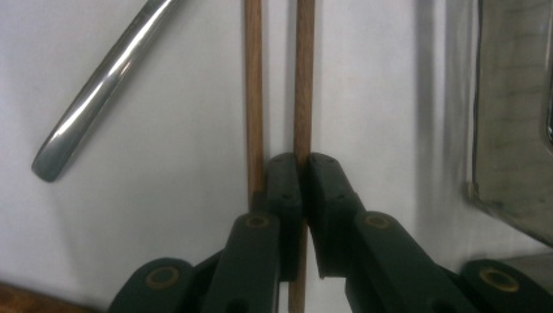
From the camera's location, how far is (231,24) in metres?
0.100

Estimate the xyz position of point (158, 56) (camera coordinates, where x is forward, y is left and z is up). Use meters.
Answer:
(0.099, 0.041, 0.035)

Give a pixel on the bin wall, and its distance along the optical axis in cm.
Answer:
(515, 118), 9.5 cm

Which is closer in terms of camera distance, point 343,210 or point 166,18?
point 343,210

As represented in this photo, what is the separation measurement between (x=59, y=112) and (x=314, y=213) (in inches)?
3.77

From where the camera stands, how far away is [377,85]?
11.0cm

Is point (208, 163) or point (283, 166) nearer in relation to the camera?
point (283, 166)

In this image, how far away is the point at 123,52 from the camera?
3.85 inches

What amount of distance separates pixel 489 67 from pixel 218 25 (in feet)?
0.325

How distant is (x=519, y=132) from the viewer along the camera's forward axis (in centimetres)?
9.4

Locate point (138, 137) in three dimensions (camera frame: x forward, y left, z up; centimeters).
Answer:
(10.5, 5.1, 0.7)

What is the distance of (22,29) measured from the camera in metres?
0.093

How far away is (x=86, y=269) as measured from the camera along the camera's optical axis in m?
0.114

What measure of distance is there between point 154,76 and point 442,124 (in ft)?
0.374

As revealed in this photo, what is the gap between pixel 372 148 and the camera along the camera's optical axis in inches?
4.55

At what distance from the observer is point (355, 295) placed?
6.4cm

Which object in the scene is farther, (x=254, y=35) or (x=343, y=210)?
(x=254, y=35)
